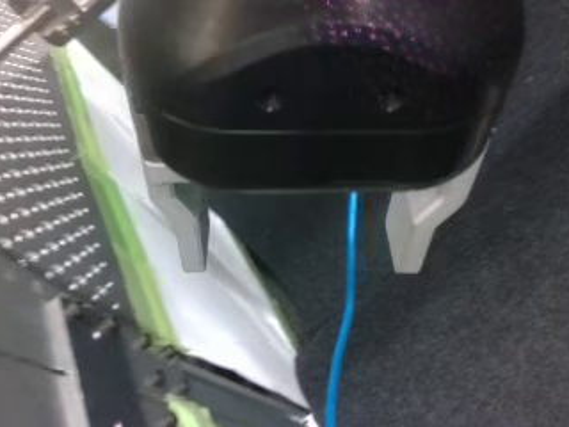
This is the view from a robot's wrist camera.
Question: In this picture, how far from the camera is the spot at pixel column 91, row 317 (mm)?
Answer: 320 mm.

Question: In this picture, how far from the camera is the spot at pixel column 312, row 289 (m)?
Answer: 0.910 m.

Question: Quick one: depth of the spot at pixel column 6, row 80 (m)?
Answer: 0.461 m.

